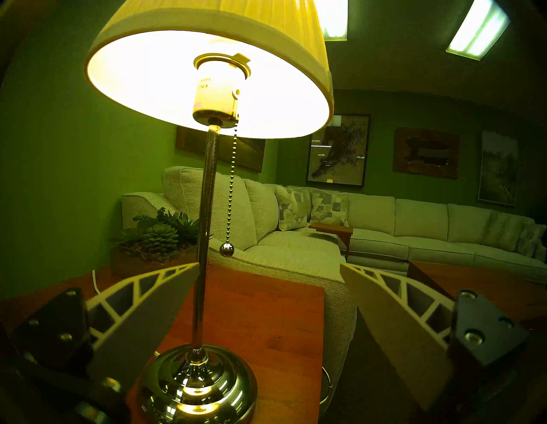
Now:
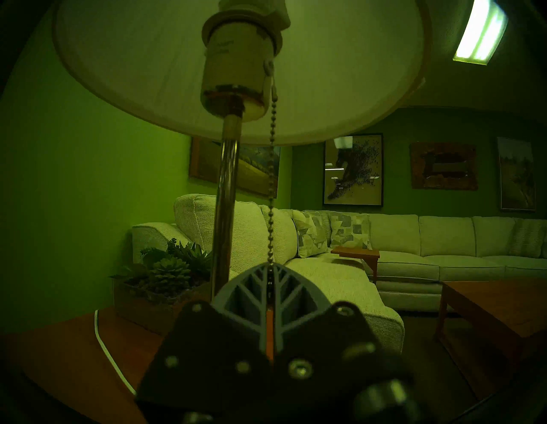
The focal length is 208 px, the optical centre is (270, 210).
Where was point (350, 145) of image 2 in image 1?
[338, 124]
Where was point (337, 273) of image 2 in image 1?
[312, 245]
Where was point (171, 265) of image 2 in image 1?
[162, 230]
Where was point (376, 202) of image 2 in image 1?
[357, 182]
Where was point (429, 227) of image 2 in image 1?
[405, 209]
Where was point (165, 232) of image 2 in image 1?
[154, 201]
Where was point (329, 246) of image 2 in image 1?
[309, 221]
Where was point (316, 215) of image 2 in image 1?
[299, 191]
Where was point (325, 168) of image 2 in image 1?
[311, 144]
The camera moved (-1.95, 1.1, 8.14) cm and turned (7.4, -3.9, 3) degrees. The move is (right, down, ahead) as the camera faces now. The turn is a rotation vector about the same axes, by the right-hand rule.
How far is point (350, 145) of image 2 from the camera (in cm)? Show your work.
Match in image 1: (338, 124)
Lens distortion: small
With the camera's turn undone = (338, 124) rotated by (-7.4, 3.9, -3) degrees = (347, 149)
Parallax in y = 149 − 145 = 4 px, too small to triangulate
Depth ≈ 276.2 cm
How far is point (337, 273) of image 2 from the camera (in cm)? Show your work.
Match in image 1: (312, 245)
Lens distortion: small
With the camera's turn undone = (312, 245) rotated by (-7.4, 3.9, -3) degrees = (331, 271)
Parallax in x = 331 − 337 = -6 px, too small to triangulate
Depth ≈ 131.6 cm
